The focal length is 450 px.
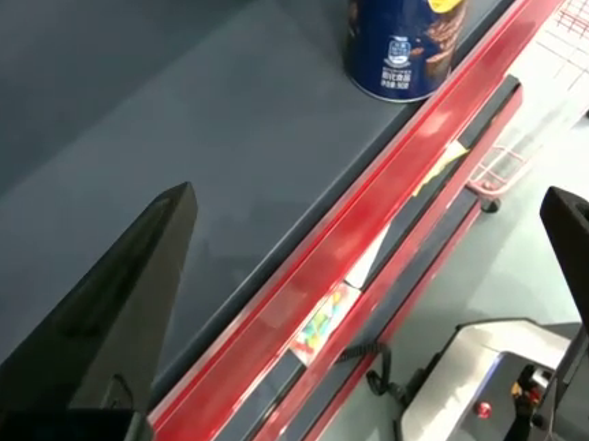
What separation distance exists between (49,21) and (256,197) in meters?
0.20

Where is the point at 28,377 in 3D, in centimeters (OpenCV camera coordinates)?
(-4.2, 2.5, 7.5)

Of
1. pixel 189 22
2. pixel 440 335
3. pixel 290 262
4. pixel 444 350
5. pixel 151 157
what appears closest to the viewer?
pixel 290 262

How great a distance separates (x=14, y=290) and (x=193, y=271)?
88 millimetres

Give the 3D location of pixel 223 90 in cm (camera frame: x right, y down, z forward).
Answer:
(-4.3, -8.0, 28.1)

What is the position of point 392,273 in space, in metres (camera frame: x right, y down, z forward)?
(0.151, 0.082, 0.673)

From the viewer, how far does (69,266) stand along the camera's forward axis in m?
0.24

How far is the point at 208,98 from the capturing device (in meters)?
0.28

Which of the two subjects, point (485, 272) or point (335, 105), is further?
point (485, 272)

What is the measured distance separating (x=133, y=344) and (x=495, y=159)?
4.138 ft

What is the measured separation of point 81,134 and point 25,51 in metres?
0.09

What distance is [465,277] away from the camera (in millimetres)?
1151

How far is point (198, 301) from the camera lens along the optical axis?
0.728 feet

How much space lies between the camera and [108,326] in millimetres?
84

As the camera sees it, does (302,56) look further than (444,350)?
No

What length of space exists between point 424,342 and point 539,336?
27.3 cm

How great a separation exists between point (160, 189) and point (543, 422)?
12.63 inches

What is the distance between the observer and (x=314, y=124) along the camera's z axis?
26.3 cm

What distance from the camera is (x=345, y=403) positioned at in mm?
1020

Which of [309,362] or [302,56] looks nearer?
[302,56]

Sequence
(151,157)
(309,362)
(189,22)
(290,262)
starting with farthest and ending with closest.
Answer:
(309,362)
(189,22)
(151,157)
(290,262)

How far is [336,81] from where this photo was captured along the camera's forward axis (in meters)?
0.28

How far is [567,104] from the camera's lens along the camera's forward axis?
1.27m
